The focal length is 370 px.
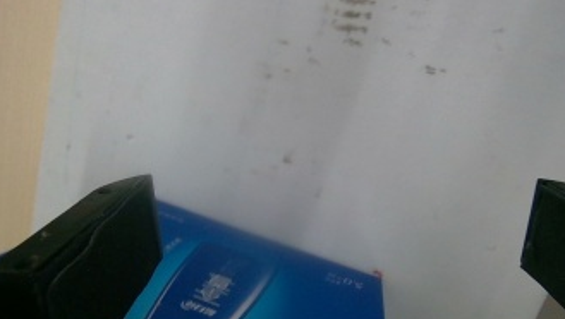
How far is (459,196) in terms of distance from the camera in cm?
31.4

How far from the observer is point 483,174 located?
1.006 feet

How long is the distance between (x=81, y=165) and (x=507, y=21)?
1.345 ft

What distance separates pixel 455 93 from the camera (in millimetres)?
300

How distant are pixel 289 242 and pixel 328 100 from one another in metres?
0.14

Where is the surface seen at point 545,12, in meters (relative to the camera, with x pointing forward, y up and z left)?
(0.277, 0.114, -0.204)

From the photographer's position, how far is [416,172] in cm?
31.8

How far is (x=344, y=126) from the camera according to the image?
1.062ft

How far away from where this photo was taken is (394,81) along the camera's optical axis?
30.9 cm

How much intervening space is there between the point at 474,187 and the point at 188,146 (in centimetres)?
26.1

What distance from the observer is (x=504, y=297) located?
32.1 cm

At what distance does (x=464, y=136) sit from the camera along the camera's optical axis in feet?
1.00

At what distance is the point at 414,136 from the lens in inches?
12.32

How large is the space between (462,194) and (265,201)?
0.577ft

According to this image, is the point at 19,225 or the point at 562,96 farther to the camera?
the point at 19,225

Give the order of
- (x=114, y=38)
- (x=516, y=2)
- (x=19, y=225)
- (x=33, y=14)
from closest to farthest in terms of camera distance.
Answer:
(x=516, y=2), (x=114, y=38), (x=33, y=14), (x=19, y=225)

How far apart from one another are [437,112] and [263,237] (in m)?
0.19

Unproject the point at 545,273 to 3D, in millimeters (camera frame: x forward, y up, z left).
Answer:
(80, -26, -59)

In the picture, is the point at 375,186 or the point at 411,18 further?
the point at 375,186

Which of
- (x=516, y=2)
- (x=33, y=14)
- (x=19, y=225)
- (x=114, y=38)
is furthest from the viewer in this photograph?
(x=19, y=225)

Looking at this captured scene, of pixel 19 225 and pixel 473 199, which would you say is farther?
pixel 19 225

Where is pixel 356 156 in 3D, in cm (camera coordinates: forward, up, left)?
(32.6, 0.2, -6.5)

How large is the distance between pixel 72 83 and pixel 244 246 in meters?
0.23
